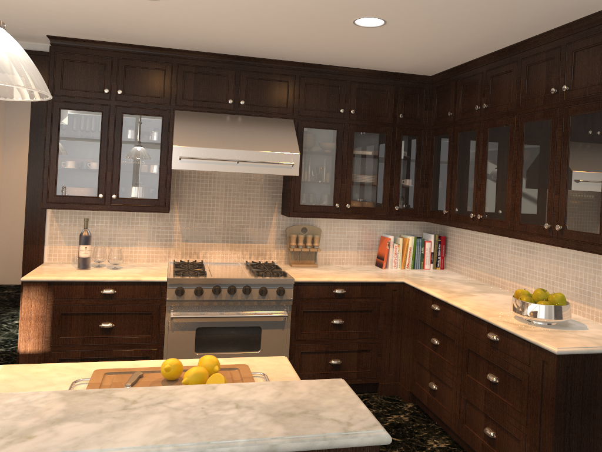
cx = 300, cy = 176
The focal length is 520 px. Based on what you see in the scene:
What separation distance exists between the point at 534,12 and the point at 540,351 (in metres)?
1.75

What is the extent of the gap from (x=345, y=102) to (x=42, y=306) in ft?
8.84

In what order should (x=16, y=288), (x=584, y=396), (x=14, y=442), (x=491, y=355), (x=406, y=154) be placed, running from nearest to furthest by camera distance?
(x=14, y=442), (x=584, y=396), (x=491, y=355), (x=406, y=154), (x=16, y=288)

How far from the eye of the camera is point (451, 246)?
4587 millimetres

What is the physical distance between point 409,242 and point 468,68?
1.56 meters

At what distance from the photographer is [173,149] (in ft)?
12.1

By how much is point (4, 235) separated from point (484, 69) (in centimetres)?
660

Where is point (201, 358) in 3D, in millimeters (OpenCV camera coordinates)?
(-352, 642, 1833)

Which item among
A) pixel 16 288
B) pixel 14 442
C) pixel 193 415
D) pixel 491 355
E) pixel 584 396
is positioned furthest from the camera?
pixel 16 288

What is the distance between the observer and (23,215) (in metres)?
7.22

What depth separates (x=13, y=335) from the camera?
5.02 meters

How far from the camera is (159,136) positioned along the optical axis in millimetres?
3953

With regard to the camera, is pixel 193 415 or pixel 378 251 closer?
pixel 193 415

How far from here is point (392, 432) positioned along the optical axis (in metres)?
3.45

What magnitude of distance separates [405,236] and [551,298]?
1.84 m

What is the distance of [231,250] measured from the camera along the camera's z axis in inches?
172

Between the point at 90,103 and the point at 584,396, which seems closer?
the point at 584,396

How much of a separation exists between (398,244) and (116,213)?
2.38m

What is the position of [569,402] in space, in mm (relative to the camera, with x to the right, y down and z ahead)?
(1281, 1074, 2477)

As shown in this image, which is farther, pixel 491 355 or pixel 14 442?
pixel 491 355

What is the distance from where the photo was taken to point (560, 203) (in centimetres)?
291

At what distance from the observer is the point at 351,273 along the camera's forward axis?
4.20 metres

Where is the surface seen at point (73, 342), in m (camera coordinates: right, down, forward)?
(-1.55, 1.12, 3.52)
